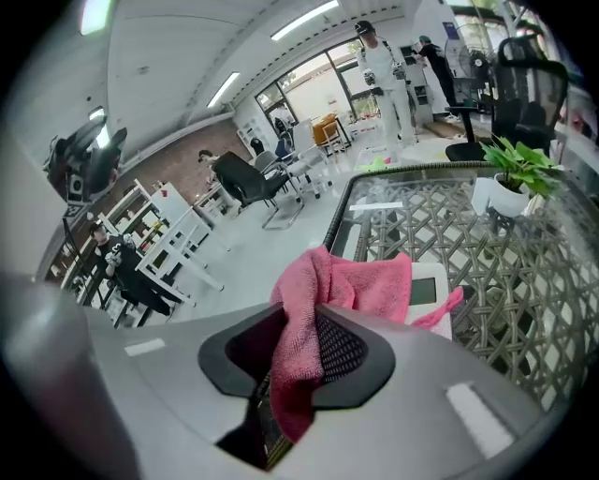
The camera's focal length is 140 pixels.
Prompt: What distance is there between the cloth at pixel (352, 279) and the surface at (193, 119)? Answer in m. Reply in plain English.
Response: distance from the cloth at pixel (352, 279) to the surface at (193, 119) is roughly 4.94 m

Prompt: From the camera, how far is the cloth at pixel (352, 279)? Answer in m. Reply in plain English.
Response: The distance between the camera and the cloth at pixel (352, 279) comes out to 0.12 m.

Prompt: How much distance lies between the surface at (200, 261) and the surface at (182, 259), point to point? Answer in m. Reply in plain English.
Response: In the real scene, the surface at (200, 261) and the surface at (182, 259) are separated by 0.90 m, point to point.

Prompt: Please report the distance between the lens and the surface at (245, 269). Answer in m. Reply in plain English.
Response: From the lens, the surface at (245, 269) is about 1.35 m away.

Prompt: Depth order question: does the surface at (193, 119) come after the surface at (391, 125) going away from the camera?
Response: Yep.

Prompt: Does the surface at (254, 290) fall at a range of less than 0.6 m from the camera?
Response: Nope.

